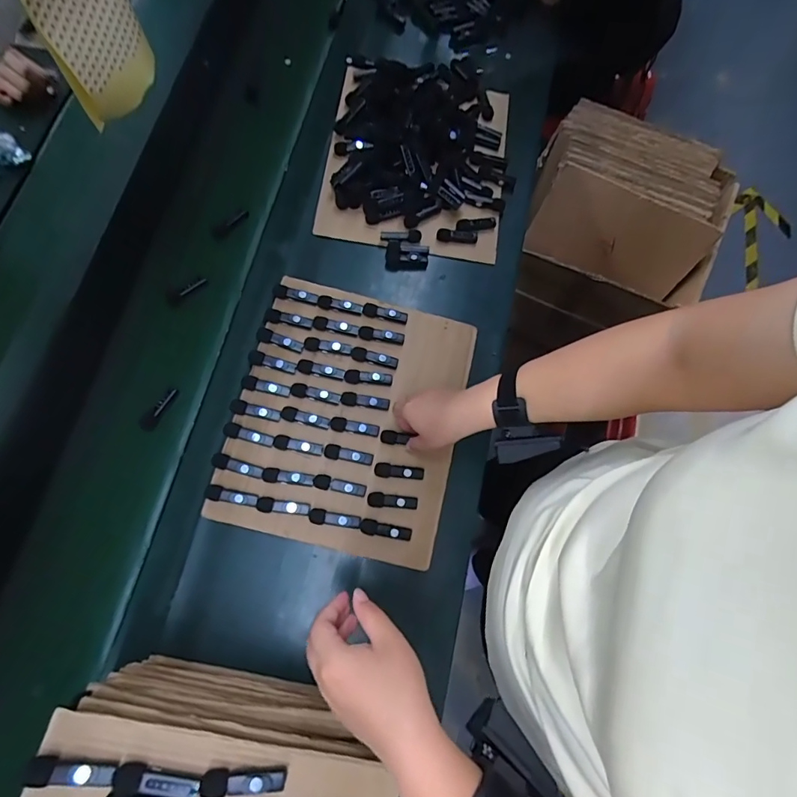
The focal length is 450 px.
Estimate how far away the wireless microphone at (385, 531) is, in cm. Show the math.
Opposite edges: (359, 525), (411, 534)
Real span across the line of sight ≈ 6.8 cm
Span in pixels = √((411 − 359)² + (534 − 525)²) = 53 px
Distance = focal length × real span / span in pixels = 450 × 6.8 / 53 = 57.7 cm
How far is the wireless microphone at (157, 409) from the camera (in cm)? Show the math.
Opposite edges: (178, 389), (142, 429)
Real span across the line of sight ≈ 7.4 cm
Span in pixels = √((178 − 142)² + (429 − 389)²) = 54 px
Distance = focal length × real span / span in pixels = 450 × 7.4 / 54 = 61.7 cm
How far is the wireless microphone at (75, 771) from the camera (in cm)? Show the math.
Opposite edges: (26, 771), (115, 771)
Real span across the line of sight ≈ 7.1 cm
Span in pixels = 115 − 26 = 89 px
Distance = focal length × real span / span in pixels = 450 × 7.1 / 89 = 35.9 cm
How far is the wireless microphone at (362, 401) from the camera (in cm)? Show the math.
Opposite edges: (340, 397), (389, 406)
Real span across the line of sight ≈ 6.7 cm
Span in pixels = √((389 − 340)² + (406 − 397)²) = 50 px
Distance = focal length × real span / span in pixels = 450 × 6.7 / 50 = 60.3 cm
